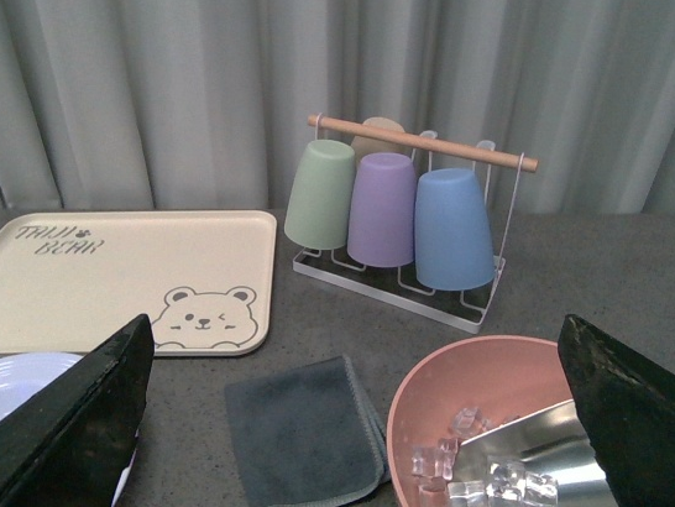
gripper advance needed to reach the grey cloth near (304,421) (m):
0.20
TCP correction for the grey cloth near (304,421) (m; use signs: + is left and up):
[0.01, -0.29]
